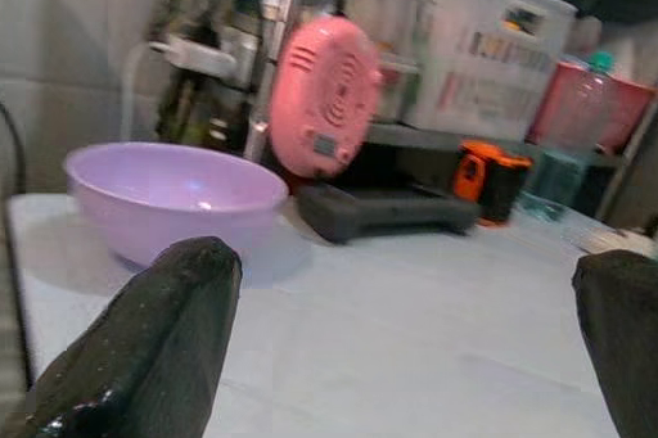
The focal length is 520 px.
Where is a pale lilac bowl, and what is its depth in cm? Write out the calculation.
Location: (147, 216)
Endpoints: (80, 204), (280, 204)
Span in the image = 280 - 80 = 200 px
True span ≈ 12.6 cm
Distance = focal length × true span / span in the image = 520 × 12.6 / 200 = 32.8 cm
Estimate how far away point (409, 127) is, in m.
0.660
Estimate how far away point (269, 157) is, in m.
0.558
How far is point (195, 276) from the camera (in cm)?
7.7
